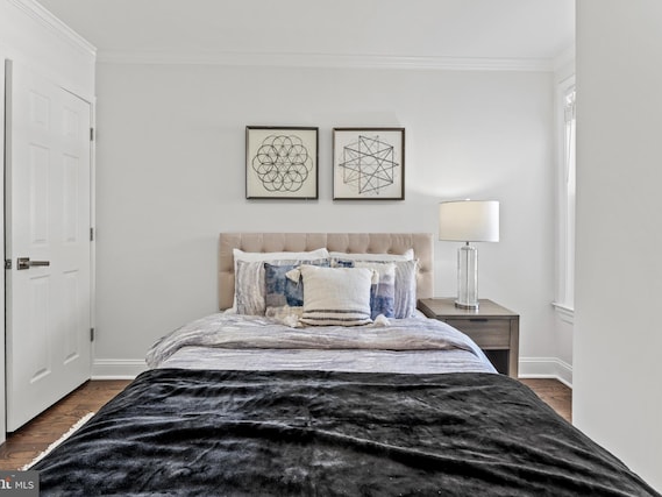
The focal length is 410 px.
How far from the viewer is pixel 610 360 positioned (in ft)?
3.19

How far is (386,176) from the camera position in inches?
129

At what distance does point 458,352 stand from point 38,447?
7.68ft

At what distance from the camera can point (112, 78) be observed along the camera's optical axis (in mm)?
3219

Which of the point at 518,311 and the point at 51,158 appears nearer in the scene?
the point at 51,158

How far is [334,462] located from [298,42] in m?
2.86

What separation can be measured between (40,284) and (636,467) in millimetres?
3054

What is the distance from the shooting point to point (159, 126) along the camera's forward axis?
3.23m

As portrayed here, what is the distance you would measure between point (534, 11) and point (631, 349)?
8.05 feet

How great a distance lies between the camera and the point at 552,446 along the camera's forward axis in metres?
1.11

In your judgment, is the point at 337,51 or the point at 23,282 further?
the point at 337,51

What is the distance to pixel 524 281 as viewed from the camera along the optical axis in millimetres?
3344

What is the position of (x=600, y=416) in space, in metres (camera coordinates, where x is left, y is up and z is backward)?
(-0.67, -0.42, -1.03)

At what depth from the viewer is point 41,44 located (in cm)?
265

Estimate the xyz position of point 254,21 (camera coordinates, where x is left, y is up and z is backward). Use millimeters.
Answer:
(508, 1501, -2738)

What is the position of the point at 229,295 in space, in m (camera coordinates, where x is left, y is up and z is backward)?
(0.79, -0.36, -3.22)

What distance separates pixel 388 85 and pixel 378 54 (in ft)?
0.79

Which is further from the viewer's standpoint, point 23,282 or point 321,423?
point 23,282

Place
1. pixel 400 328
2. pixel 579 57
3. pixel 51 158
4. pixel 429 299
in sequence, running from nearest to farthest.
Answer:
1. pixel 579 57
2. pixel 400 328
3. pixel 51 158
4. pixel 429 299

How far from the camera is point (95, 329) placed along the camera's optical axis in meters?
3.25

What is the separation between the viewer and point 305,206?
329 centimetres

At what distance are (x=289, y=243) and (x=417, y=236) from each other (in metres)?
1.00

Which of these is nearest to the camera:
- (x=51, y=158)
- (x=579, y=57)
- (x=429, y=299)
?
(x=579, y=57)
